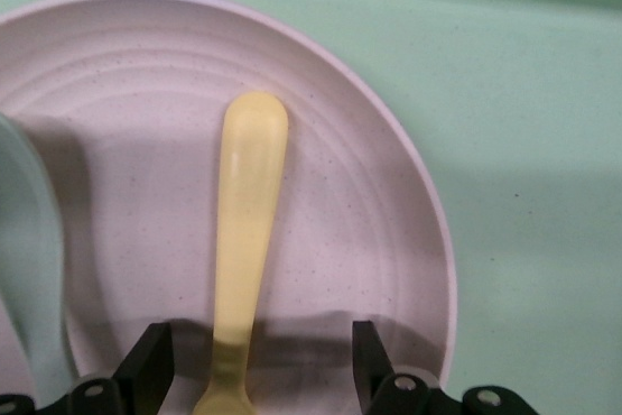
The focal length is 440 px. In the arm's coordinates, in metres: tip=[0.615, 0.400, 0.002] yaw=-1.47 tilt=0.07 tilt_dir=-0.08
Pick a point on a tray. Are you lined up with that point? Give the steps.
Tray: at (510, 73)
Where the gripper would land: (262, 339)
Offset right in the picture ≈ 0.093 m
Offset up in the picture ≈ 0.099 m
Picture right, in the arm's axes = (cos(yaw), sin(yaw)) = (cos(-1.47), sin(-1.47)) = (0.101, -0.995)
Picture up, in the arm's axes = (-sin(yaw), cos(yaw)) = (0.995, 0.101)
Move = offset right * picture right + offset up * picture up = 0.093 * (0.101, -0.995) + 0.099 * (0.995, 0.101) = (0.108, -0.083) m
Goal = tip + move = (0.615, 0.400) + (0.108, -0.083) = (0.723, 0.317) m
Distance to move = sqrt(0.108^2 + (-0.083)^2) = 0.136 m
Lined up (within 0.02 m)? 0.136 >= 0.02, so no
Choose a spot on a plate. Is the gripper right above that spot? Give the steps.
Plate: at (120, 81)
Where the gripper would land: (262, 339)
Offset right in the picture ≈ -0.046 m
Offset up in the picture ≈ 0.095 m
Picture right, in the arm's axes = (cos(yaw), sin(yaw)) = (cos(-1.47), sin(-1.47)) = (0.101, -0.995)
Picture up, in the arm's axes = (-sin(yaw), cos(yaw)) = (0.995, 0.101)
Move = offset right * picture right + offset up * picture up = -0.046 * (0.101, -0.995) + 0.095 * (0.995, 0.101) = (0.090, 0.055) m
Goal = tip + move = (0.615, 0.400) + (0.090, 0.055) = (0.705, 0.455) m
Distance to move = sqrt(0.090^2 + 0.055^2) = 0.105 m
Lined up (within 0.02 m)? 0.105 >= 0.02, so no
